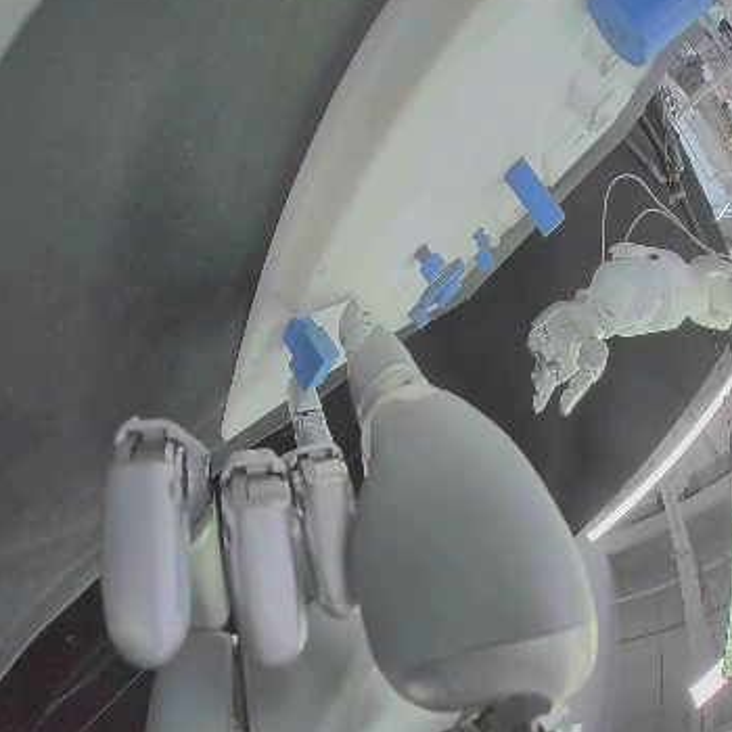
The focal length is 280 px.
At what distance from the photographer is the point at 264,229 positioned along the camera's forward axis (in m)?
0.086

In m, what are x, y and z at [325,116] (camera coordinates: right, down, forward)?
(-0.012, -0.056, 0.068)

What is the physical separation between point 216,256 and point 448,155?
80mm

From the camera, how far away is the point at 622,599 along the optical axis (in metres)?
1.480

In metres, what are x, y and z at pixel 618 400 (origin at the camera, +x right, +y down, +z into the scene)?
(1.065, 0.075, 0.895)

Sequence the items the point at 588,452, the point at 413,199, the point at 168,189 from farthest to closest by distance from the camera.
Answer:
the point at 588,452 > the point at 413,199 > the point at 168,189

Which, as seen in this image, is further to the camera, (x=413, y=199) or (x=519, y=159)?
(x=519, y=159)

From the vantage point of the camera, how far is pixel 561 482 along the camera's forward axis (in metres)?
1.006

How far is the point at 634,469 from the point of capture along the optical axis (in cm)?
88.4

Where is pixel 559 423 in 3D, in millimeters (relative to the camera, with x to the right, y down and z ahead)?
(804, 169, 988)

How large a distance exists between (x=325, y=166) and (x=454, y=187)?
0.064m

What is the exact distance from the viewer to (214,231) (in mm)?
71

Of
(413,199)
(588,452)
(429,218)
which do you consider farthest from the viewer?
(588,452)

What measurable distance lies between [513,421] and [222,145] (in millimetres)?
1203

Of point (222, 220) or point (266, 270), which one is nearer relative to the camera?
point (222, 220)

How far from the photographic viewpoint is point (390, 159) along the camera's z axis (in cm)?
7.2

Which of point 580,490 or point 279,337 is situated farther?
point 580,490

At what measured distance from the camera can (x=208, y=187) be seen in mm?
60

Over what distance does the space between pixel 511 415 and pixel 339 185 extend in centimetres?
116.0

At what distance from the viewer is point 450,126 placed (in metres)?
0.075

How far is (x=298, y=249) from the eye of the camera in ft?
0.295

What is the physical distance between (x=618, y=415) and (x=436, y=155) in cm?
135.1
